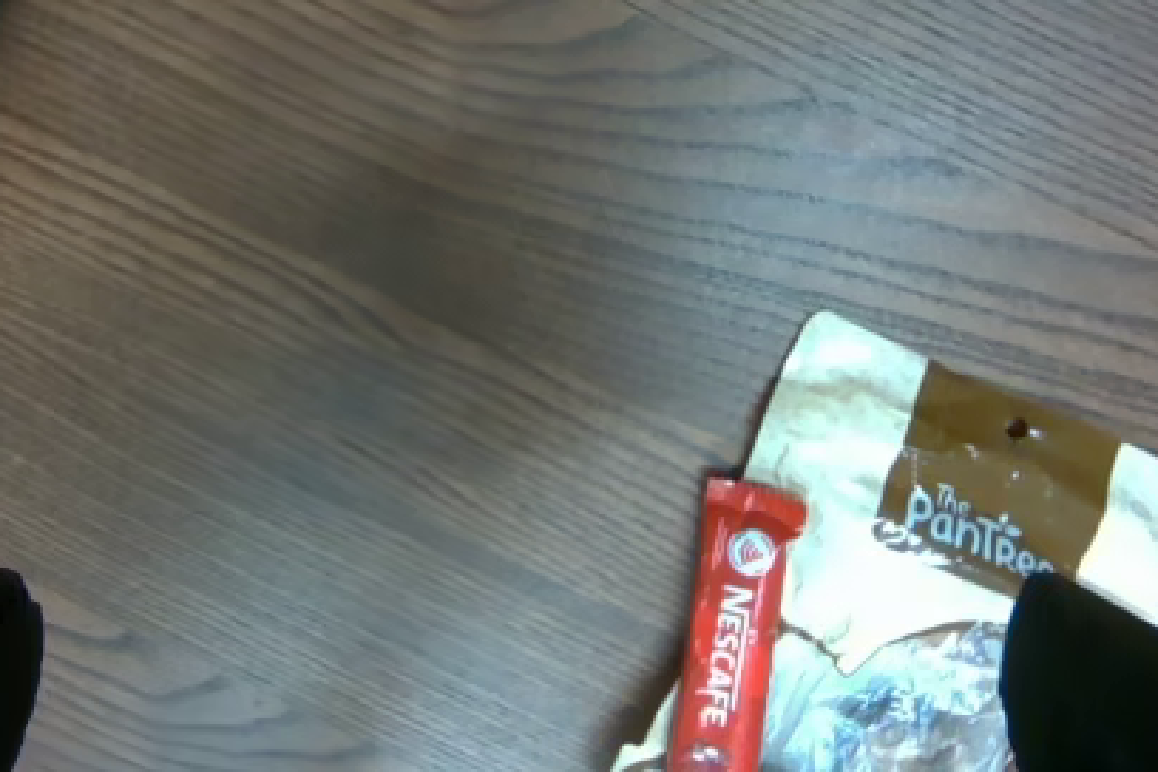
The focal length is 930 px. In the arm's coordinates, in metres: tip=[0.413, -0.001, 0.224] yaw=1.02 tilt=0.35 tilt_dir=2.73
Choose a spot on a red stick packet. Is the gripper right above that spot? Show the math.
Red stick packet: pixel (750, 512)
Where the gripper would land: (544, 324)
Gap right in the image ≈ 0.069 m
Gap up in the image ≈ -0.059 m
Image right, in the arm's axes = (cos(yaw), sin(yaw)) = (cos(1.02), sin(1.02)) = (0.523, 0.852)
Image up, in the arm's axes = (-sin(yaw), cos(yaw)) = (-0.852, 0.523)
Move = gap right × image right + gap up × image up = 0.069 × (0.523, 0.852) + (-0.059) × (-0.852, 0.523) = (0.086, 0.028) m
Goal = tip + move = (0.413, -0.001) + (0.086, 0.028) = (0.499, 0.027) m
Length of the move = √(0.086² + 0.028²) = 0.090 m
Lined up (within 0.02 m)? 0.090 ≥ 0.02, so no
